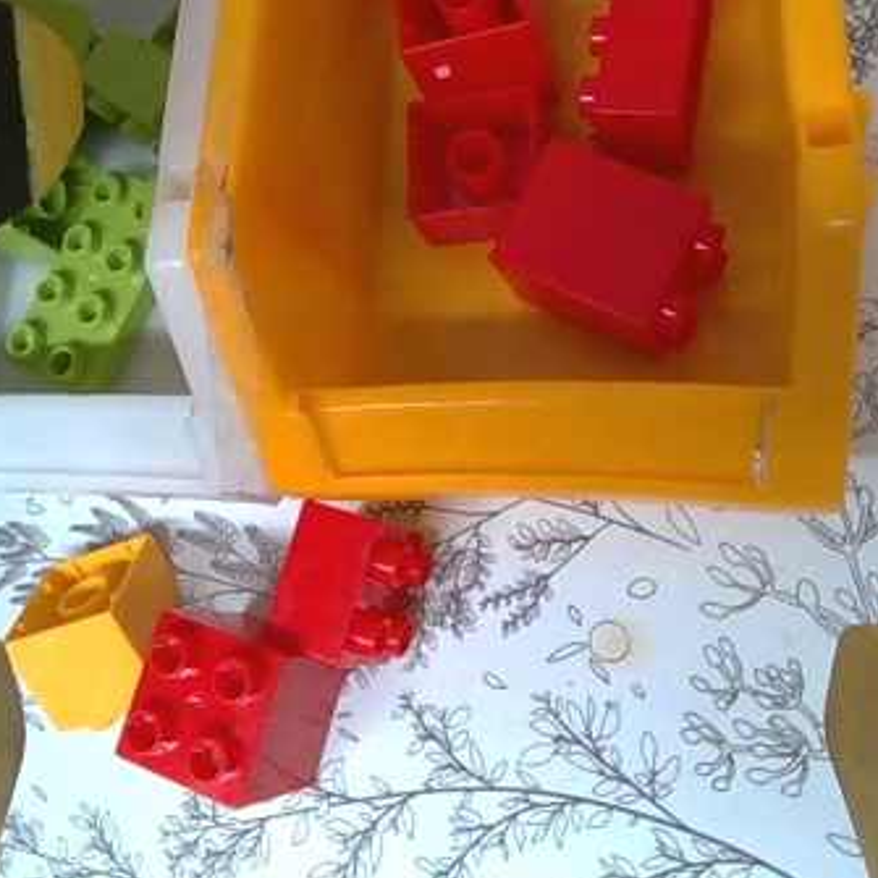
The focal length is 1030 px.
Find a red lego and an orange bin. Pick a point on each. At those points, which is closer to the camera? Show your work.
Red lego: pixel (609, 245), depth ~ 21.9 cm
Orange bin: pixel (389, 362), depth ~ 25.9 cm
Depths: 21.9 < 25.9
Closer: red lego
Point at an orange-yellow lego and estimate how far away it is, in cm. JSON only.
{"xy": [79, 638], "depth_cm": 23.8}
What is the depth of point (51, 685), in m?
0.244
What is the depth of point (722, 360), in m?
0.235
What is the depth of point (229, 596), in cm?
26.0
